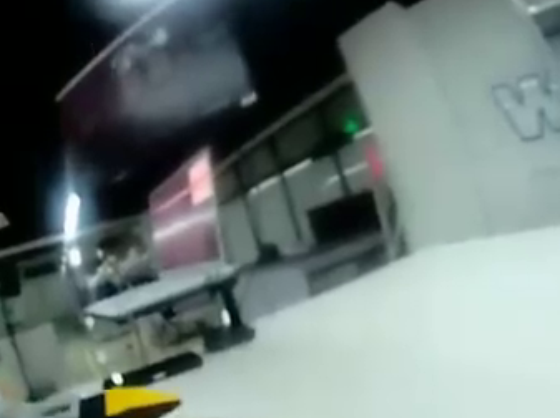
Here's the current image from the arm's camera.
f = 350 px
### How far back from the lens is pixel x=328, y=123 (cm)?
406.1

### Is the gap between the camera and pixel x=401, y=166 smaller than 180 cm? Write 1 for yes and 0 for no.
0

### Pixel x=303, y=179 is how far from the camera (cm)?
442.6

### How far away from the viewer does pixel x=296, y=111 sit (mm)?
4324

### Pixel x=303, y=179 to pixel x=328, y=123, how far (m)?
0.795

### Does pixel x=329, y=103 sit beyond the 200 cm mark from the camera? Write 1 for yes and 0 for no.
1

